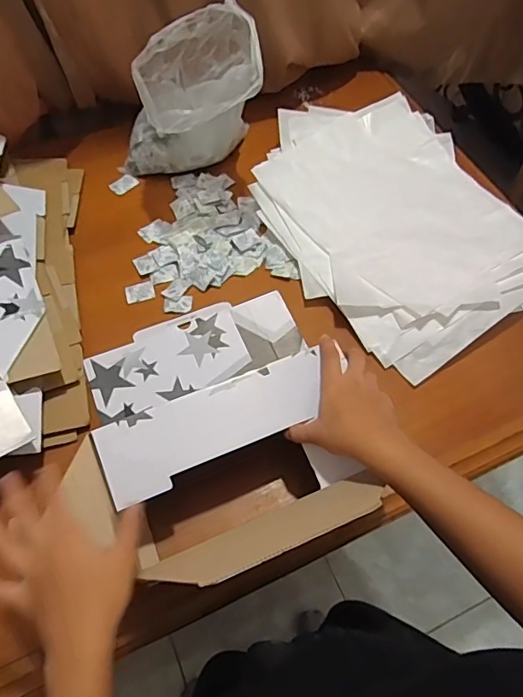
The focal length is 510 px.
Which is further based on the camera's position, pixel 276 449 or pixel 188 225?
pixel 188 225

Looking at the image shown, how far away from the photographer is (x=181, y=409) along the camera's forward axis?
0.536m

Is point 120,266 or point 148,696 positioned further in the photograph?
point 148,696

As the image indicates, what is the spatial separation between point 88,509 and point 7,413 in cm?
15.9

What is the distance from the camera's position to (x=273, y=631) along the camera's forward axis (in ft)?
3.974

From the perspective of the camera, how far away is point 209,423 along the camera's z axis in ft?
1.751

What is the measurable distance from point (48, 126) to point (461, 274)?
74.0 cm

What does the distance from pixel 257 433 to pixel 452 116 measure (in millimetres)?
1979

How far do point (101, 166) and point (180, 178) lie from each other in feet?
0.460

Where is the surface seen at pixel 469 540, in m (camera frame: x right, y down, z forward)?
(0.162, 0.149, 0.397)

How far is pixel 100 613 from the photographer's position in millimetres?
365

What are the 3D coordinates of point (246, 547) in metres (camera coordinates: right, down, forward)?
(-0.017, 0.226, 0.576)

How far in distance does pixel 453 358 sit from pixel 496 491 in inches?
34.48

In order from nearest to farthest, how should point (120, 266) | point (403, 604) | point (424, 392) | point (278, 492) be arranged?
point (278, 492)
point (424, 392)
point (120, 266)
point (403, 604)

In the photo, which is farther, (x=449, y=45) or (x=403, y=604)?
(x=403, y=604)

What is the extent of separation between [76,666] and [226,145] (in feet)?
2.405

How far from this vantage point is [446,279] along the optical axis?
69.5 centimetres

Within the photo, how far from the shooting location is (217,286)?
2.378ft

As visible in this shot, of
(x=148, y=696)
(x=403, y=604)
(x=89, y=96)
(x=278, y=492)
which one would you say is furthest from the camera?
(x=403, y=604)

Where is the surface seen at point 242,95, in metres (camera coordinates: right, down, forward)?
(-0.023, -0.302, 0.606)

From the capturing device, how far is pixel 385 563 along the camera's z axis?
124.8 cm

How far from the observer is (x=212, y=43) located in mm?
661

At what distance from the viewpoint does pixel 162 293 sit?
722mm
